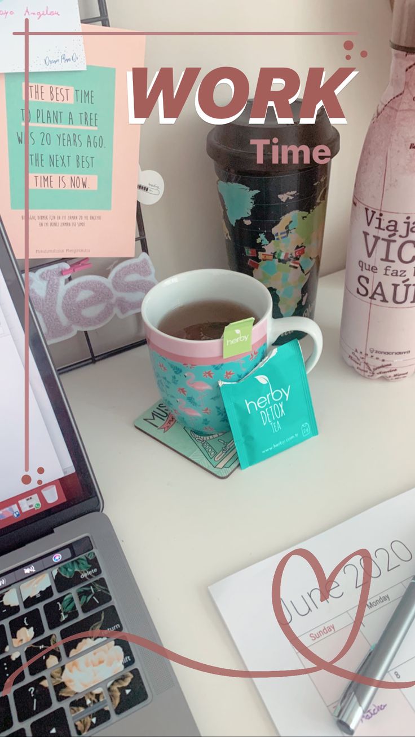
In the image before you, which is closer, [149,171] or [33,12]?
[33,12]

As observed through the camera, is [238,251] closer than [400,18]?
No

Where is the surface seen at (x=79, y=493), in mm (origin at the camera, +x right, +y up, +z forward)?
(-98, -96, 427)

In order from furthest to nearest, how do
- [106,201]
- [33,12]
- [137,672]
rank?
1. [106,201]
2. [33,12]
3. [137,672]

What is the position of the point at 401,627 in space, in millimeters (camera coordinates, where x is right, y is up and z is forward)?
(121, -161, 345)

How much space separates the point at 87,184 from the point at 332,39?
28cm

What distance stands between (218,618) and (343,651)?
8 centimetres

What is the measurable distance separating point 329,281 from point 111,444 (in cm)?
34

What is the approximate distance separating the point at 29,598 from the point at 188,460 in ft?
0.54

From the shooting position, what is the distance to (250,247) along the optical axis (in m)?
0.53

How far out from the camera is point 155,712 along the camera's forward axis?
0.32 m

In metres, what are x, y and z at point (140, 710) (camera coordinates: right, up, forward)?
(-0.04, -0.20, 0.32)

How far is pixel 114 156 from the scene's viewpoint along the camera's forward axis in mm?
475

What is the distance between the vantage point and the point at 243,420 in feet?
1.51

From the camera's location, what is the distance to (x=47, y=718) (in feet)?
1.05

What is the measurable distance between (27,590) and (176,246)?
0.36 meters

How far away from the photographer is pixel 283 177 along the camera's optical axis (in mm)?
472

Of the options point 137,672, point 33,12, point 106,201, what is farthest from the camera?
point 106,201

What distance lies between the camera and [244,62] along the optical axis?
52 cm

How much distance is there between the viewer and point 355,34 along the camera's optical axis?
546 millimetres

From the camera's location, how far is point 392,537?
1.33ft

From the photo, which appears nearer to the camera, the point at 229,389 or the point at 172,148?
the point at 229,389

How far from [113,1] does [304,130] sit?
187 mm
